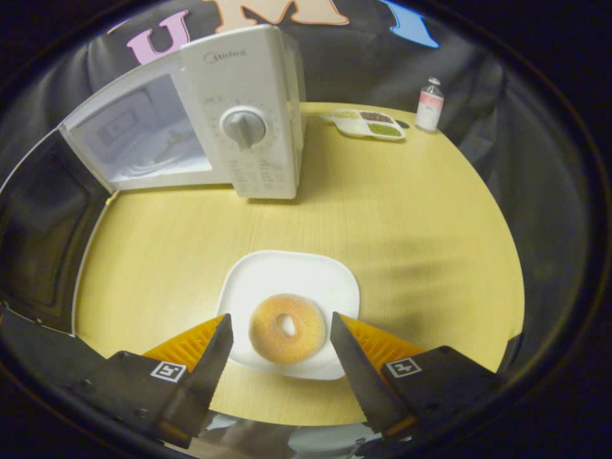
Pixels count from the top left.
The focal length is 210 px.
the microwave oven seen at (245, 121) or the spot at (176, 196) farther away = spot at (176, 196)
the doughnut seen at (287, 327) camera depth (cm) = 17.6
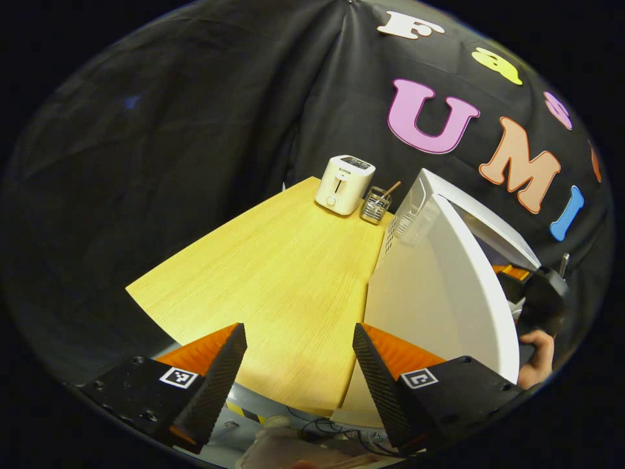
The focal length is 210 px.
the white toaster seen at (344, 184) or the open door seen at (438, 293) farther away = white toaster
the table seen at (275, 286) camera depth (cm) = 34.2
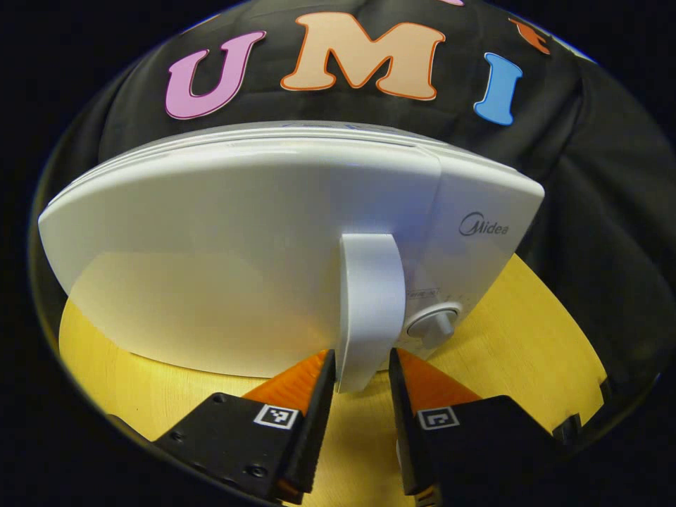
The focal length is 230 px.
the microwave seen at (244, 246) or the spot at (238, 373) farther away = spot at (238, 373)
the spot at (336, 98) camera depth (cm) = 37.3
